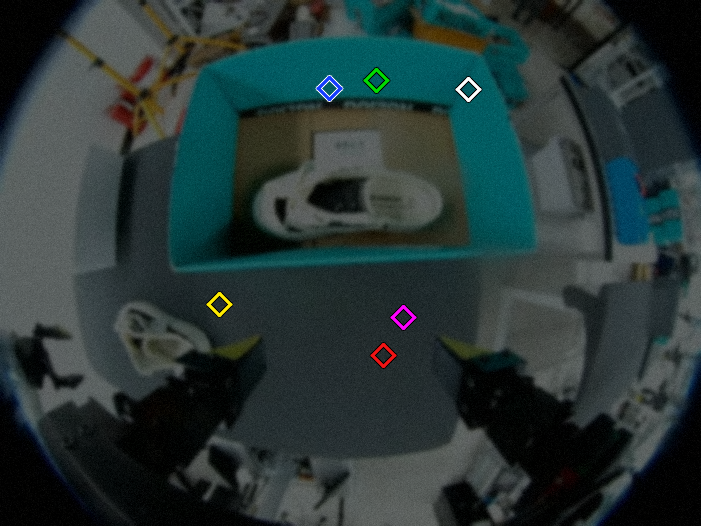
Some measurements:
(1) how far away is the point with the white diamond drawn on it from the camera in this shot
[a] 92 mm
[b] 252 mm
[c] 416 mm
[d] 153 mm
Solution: [b]
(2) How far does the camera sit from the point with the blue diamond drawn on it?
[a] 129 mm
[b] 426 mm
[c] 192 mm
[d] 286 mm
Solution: [d]
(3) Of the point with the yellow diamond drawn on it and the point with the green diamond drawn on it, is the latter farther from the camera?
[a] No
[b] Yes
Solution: [a]
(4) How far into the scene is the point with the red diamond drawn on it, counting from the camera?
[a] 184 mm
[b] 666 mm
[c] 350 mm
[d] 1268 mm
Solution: [c]
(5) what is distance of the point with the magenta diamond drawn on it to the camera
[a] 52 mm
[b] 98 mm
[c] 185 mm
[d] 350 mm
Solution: [d]
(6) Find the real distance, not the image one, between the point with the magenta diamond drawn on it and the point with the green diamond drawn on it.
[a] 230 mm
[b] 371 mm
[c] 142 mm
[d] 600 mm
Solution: [b]
